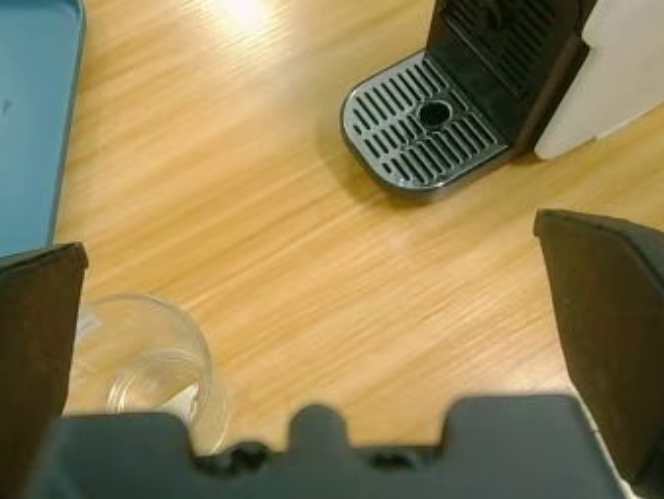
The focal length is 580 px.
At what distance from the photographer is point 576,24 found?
0.855 ft

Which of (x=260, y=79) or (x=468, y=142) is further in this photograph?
(x=260, y=79)

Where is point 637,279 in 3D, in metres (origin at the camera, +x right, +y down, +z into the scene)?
(0.045, 0.005, 0.089)

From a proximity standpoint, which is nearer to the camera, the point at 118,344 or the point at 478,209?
the point at 118,344

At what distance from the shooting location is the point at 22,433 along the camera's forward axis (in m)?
0.089

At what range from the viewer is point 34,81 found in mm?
383

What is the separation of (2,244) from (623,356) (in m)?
0.343

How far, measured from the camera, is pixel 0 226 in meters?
0.341

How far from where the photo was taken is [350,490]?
0.049 meters

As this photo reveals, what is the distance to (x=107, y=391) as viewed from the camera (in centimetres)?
30.3

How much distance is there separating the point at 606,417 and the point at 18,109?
392mm

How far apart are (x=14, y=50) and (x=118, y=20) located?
2.85 inches

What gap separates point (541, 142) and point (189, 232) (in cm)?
21.0

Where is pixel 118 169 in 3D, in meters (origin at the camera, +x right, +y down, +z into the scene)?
(-0.133, -0.049, 0.360)

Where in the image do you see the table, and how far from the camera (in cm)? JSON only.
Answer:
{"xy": [311, 268], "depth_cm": 33.6}

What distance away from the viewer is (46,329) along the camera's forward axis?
0.100 m

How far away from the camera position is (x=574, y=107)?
0.313 metres

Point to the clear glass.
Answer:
(152, 364)

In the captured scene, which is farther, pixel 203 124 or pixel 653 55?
pixel 203 124
